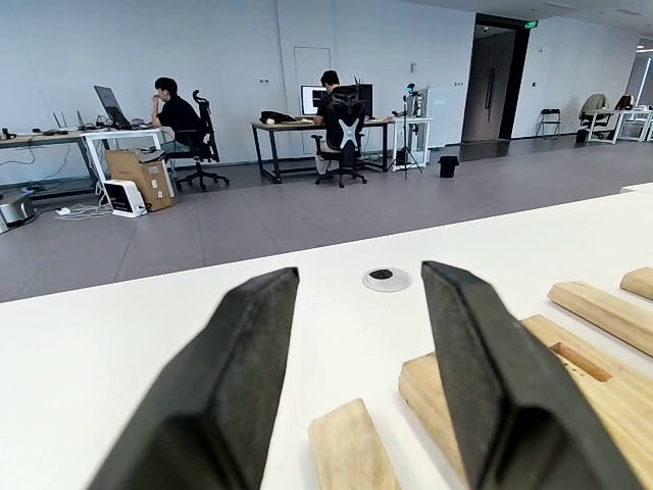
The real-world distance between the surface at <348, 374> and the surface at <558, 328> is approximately 16.8 cm.
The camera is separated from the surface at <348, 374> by 24.4 cm.
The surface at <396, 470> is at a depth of 17.9 cm.
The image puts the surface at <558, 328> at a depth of 24.2 cm.
